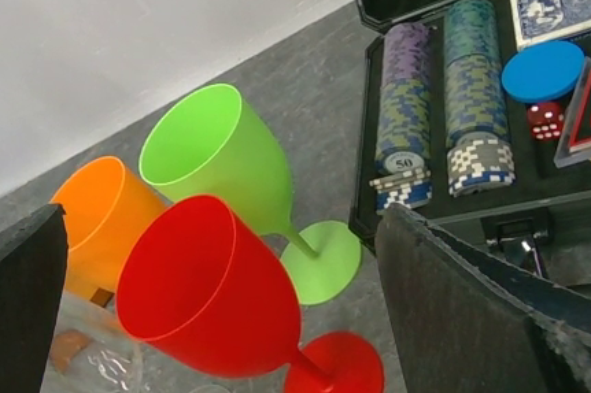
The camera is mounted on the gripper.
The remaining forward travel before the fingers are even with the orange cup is 130 millimetres.
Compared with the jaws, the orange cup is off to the left.
